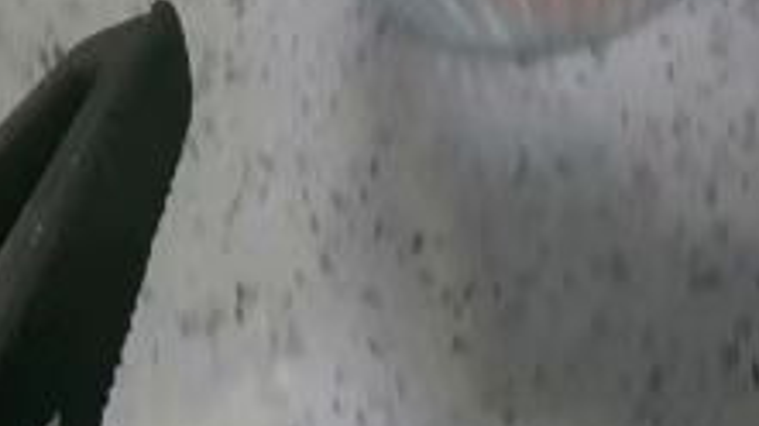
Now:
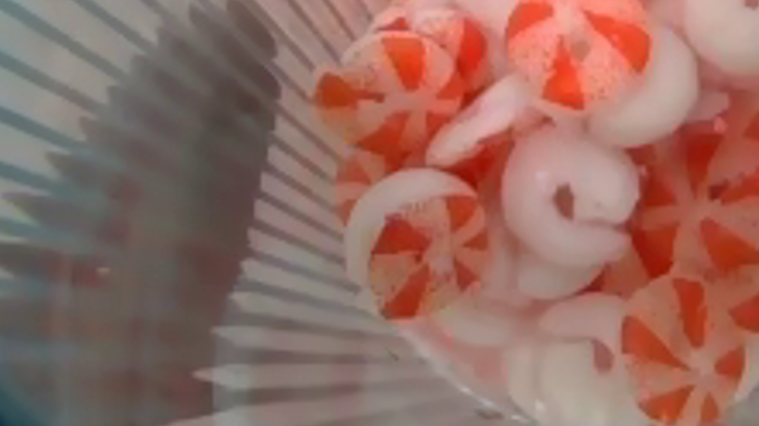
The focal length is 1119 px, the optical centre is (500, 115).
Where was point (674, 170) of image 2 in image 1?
out of view
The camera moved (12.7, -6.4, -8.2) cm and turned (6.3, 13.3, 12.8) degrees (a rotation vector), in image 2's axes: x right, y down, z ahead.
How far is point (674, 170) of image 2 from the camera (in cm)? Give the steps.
Same point in image 1: out of view, so can't triangulate
Depth by eye ≈ 13.0 cm
